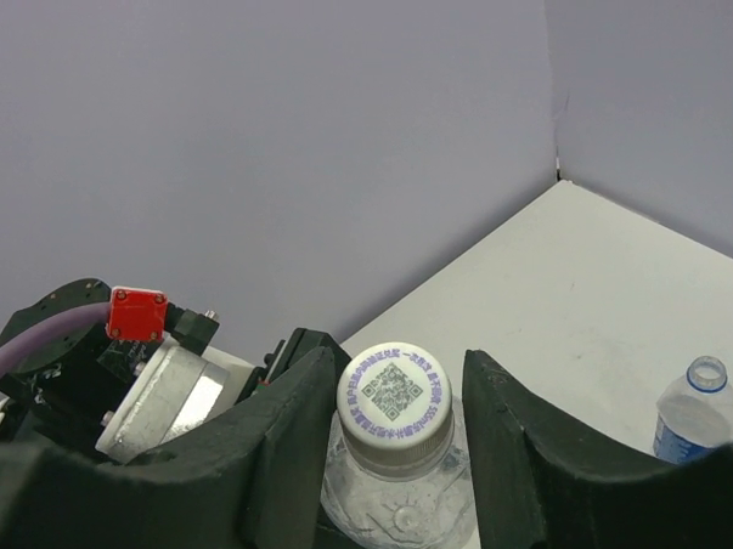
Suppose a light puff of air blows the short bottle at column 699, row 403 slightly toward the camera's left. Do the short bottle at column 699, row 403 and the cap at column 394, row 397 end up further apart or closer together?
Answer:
closer together
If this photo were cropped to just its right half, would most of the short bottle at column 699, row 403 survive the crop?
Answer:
yes
